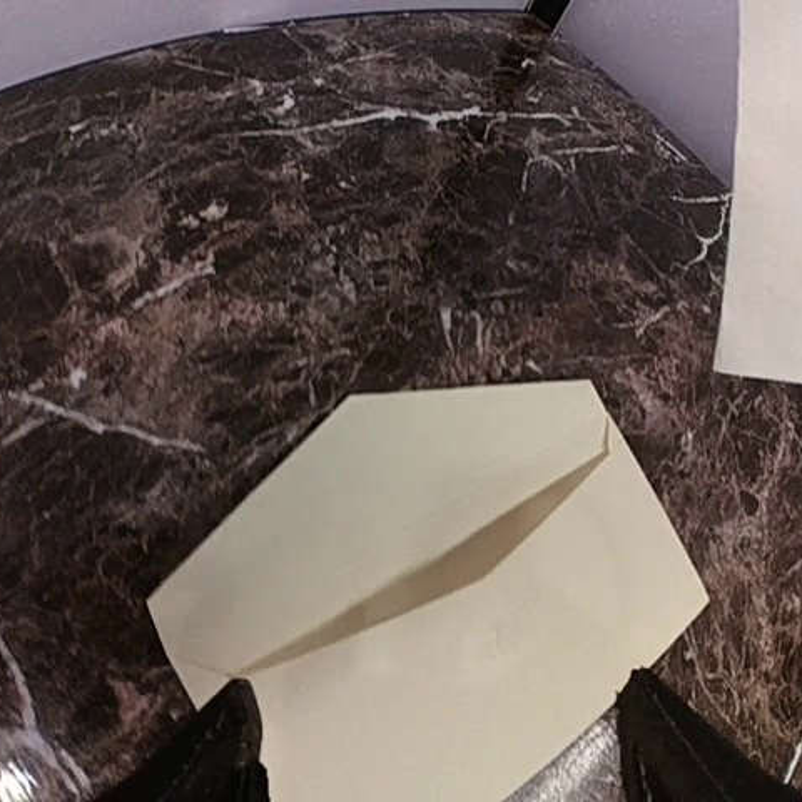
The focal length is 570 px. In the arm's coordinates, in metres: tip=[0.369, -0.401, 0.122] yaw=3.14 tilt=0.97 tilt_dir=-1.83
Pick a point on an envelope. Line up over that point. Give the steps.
Envelope: at (440, 588)
Where the gripper would land: (336, 699)
Offset right in the image ≈ 0.038 m
Offset up in the image ≈ 0.043 m
Image right, in the arm's axes = (cos(yaw), sin(yaw)) = (cos(3.14), sin(3.14)) = (-1.000, 0.002)
Image up, in the arm's axes = (-sin(yaw), cos(yaw)) = (-0.002, -1.000)
Move = offset right × image right + offset up × image up = 0.038 × (-1.000, 0.002) + 0.043 × (-0.002, -1.000) = (-0.038, -0.043) m
Target = tip + move = (0.369, -0.401) + (-0.038, -0.043) = (0.331, -0.444) m
Distance to move = √((-0.038)² + (-0.043)²) = 0.057 m
Lined up before the move (within 0.02 m)? 0.057 ≥ 0.02, so no
